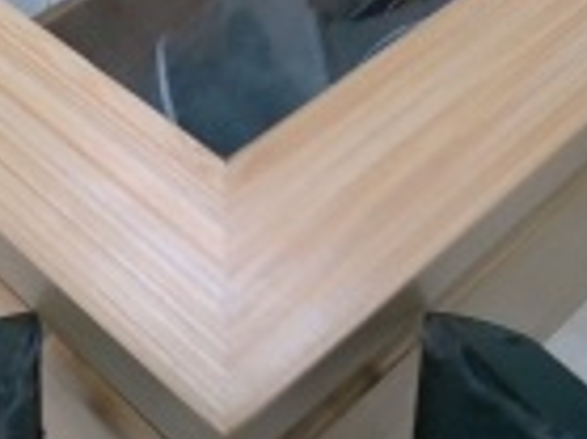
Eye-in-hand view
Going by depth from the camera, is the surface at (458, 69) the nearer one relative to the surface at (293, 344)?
no
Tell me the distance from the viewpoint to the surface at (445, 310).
10.7 centimeters
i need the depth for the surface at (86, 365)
9.3 centimeters
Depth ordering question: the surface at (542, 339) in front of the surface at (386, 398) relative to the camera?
no
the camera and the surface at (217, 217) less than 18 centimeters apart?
yes
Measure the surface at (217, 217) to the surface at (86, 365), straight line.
2.1 centimeters
